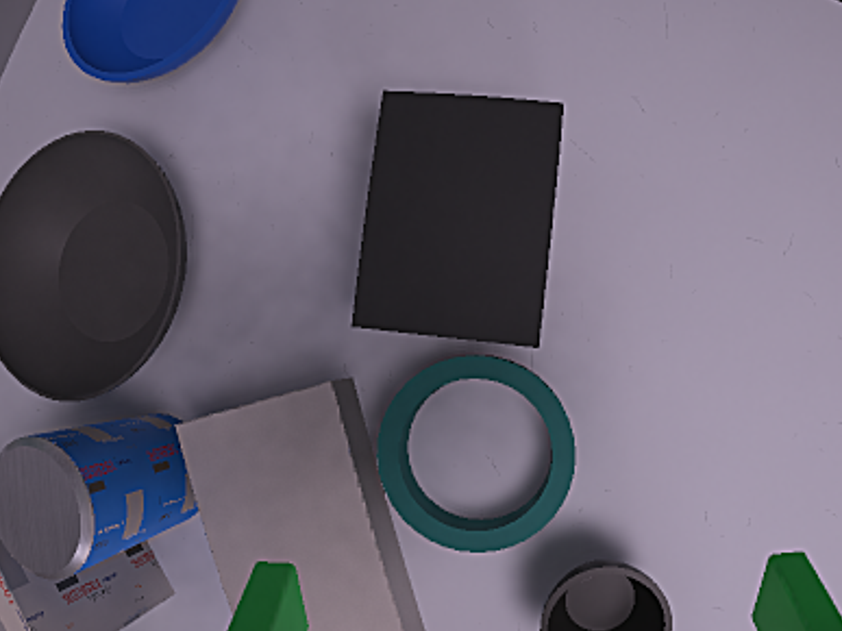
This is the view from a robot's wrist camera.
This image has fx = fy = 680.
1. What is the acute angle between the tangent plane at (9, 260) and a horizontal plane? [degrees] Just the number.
56
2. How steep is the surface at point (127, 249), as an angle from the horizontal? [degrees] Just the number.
0
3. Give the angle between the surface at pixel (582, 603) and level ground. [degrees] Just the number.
0
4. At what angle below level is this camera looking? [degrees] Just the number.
80
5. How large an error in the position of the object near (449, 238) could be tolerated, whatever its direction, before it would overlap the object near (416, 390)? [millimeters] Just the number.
7
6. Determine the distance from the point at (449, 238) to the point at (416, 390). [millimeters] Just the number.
90
